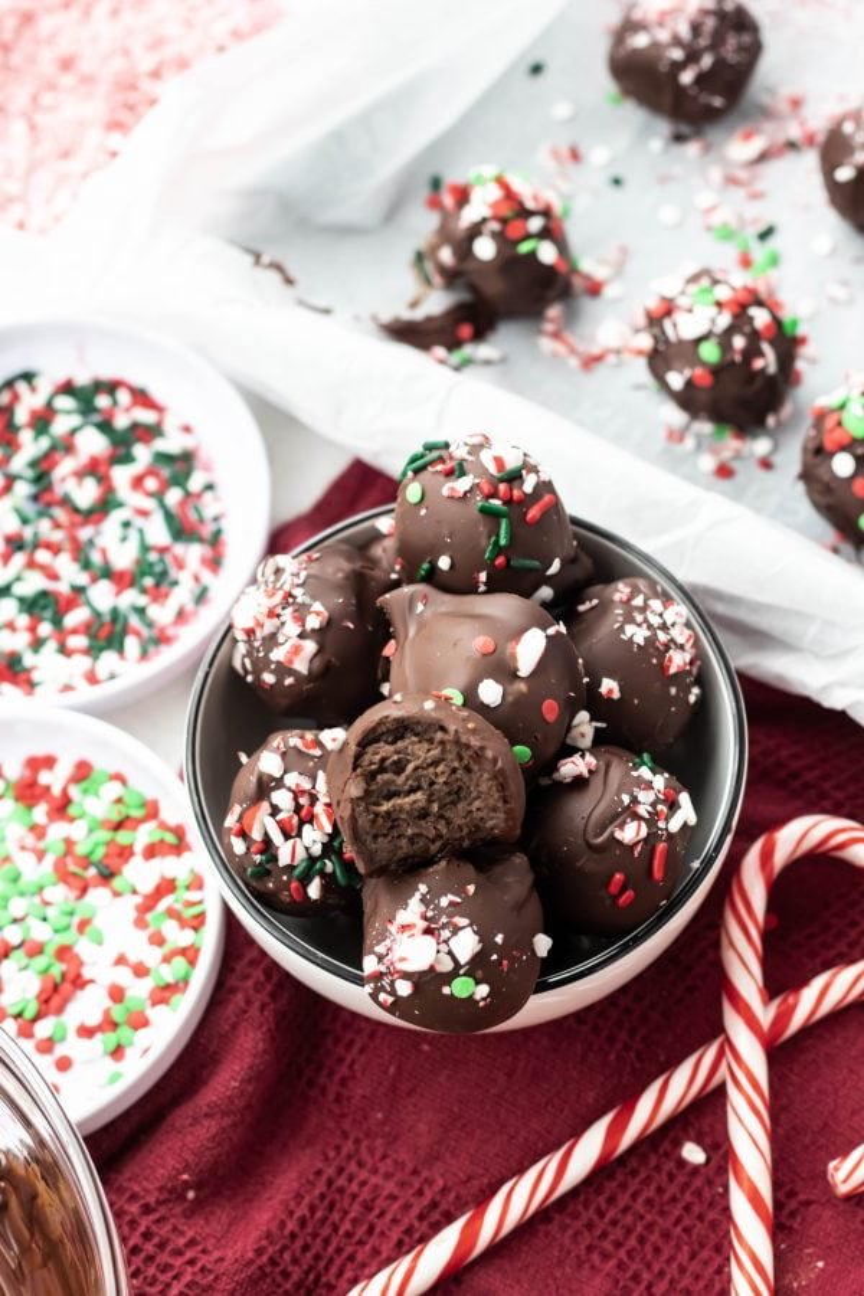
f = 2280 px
**i need the depth for the white bowl rim near (612, 949)
[mm]**
420

**i need the depth for the chocolate truffle with sprinkles near (488, 663)
[mm]**
405

**i need the depth for point (32, 573)
[mm]**
533

**i need the depth for point (241, 979)
[mm]**
482

**i need the depth for point (209, 1110)
[mm]**
467

**i need the depth for point (493, 579)
[mm]**
426

